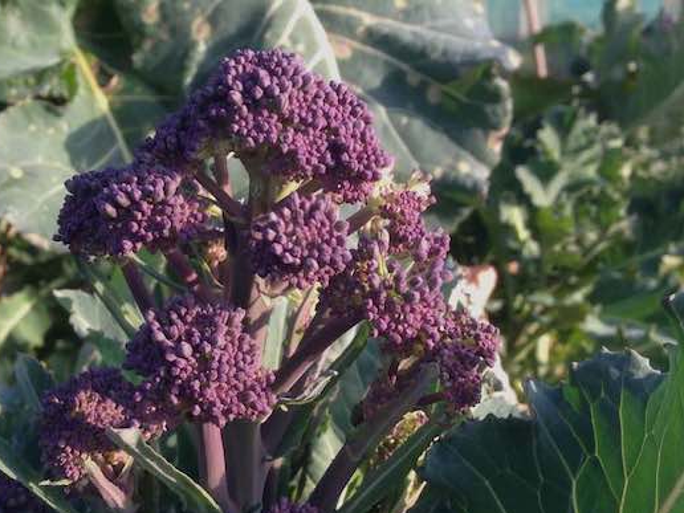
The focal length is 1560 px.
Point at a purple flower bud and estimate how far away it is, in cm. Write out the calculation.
Location: (200, 365)
Edges: (137, 333), (273, 404)
Apparent span = √((273 − 137)² + (404 − 333)²) = 153 px
Physical span ≈ 4.2 cm
Distance from the camera = focal length × physical span / apparent span = 1560 × 4.2 / 153 = 42.8 cm
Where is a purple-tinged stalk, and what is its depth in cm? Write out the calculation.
Location: (367, 442)
Edges: (313, 505), (431, 366)
Apparent span = √((431 − 313)² + (505 − 366)²) = 182 px
Physical span ≈ 5.4 cm
Distance from the camera = focal length × physical span / apparent span = 1560 × 5.4 / 182 = 46.3 cm
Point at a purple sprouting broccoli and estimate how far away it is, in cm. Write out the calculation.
Location: (276, 126)
Edges: (167, 118), (390, 158)
Apparent span = √((390 − 167)² + (158 − 118)²) = 227 px
Physical span ≈ 6.4 cm
Distance from the camera = focal length × physical span / apparent span = 1560 × 6.4 / 227 = 44.0 cm
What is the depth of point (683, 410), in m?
0.47
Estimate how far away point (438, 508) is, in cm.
49.6
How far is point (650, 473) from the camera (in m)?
0.48
